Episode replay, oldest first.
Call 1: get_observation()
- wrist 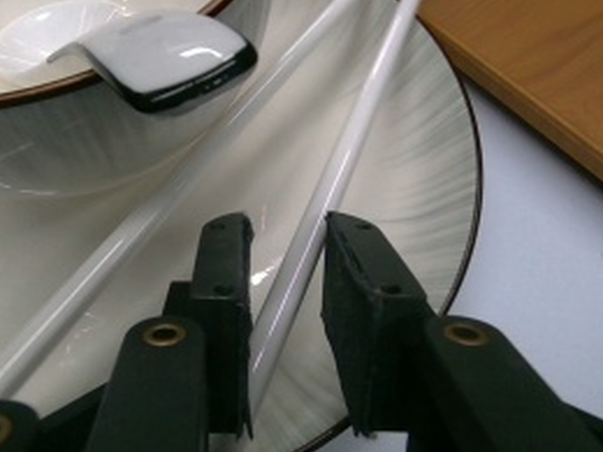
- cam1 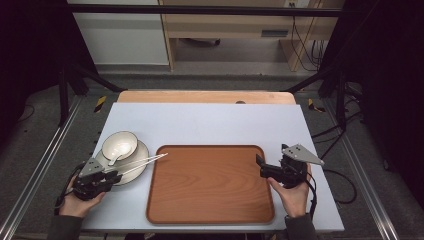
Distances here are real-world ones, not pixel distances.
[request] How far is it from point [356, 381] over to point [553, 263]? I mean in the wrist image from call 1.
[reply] 9.4 centimetres.
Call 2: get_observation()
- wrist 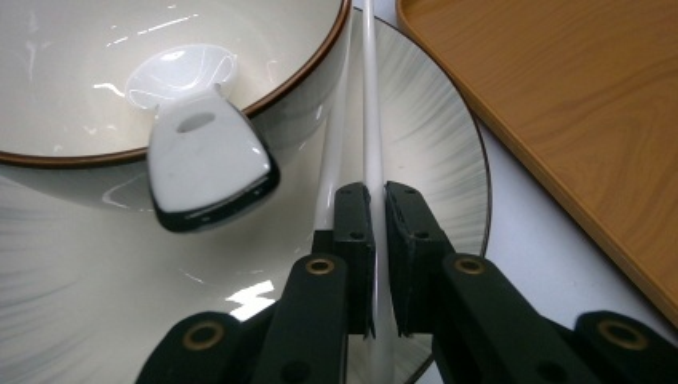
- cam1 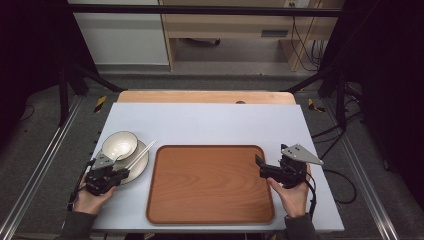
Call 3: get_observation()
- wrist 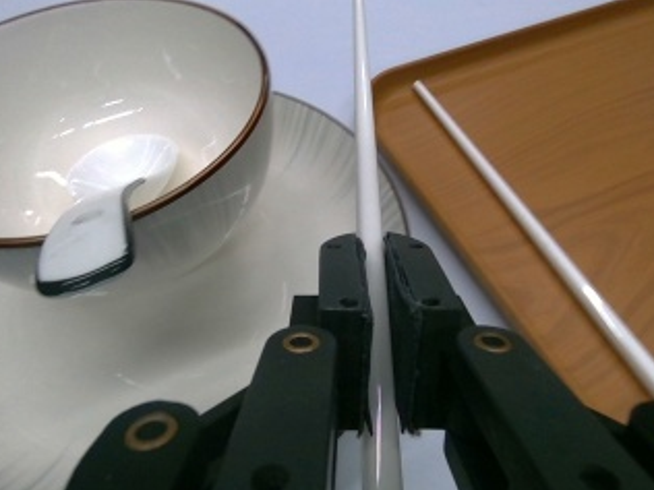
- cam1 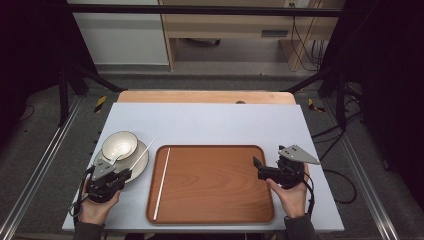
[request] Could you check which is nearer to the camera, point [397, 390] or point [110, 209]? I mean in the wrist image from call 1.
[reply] Point [397, 390].
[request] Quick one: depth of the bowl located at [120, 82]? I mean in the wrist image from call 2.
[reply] 12.6 centimetres.
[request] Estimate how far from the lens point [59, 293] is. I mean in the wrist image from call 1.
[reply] 12.6 centimetres.
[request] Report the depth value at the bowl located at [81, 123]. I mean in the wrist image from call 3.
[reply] 17.3 centimetres.
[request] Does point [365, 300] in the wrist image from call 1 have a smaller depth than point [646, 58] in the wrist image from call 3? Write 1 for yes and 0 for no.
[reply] 1
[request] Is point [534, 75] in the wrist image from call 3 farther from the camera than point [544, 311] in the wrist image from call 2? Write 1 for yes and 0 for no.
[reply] 1
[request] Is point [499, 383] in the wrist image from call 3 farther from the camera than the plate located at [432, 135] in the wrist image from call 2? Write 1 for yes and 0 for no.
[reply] 0
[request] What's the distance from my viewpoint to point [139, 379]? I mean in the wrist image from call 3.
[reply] 15.2 centimetres.
